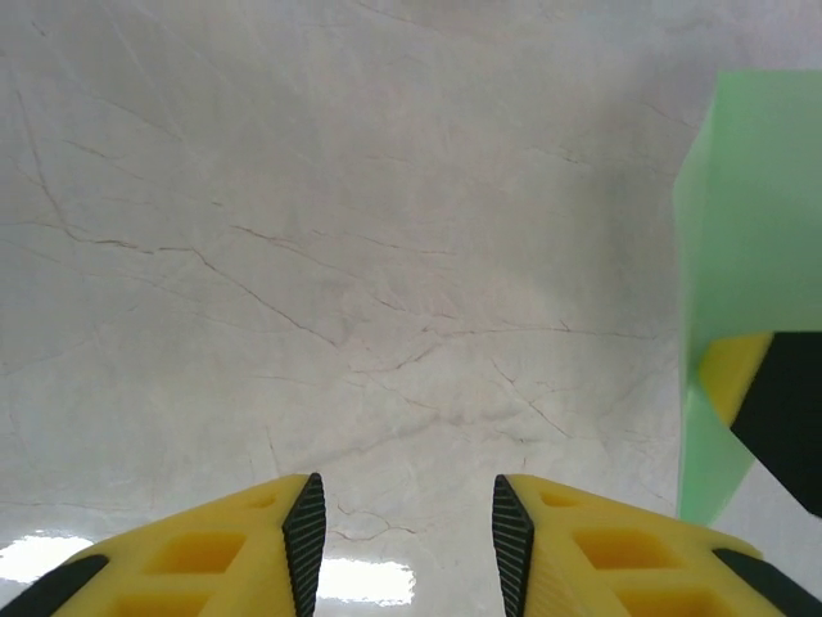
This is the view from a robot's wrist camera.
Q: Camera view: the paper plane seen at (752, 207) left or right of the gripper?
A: right
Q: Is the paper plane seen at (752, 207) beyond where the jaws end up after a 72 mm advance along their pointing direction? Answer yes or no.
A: yes
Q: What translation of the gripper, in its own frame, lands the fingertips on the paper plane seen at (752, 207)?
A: 142 mm to the right / 21 mm up / 133 mm forward
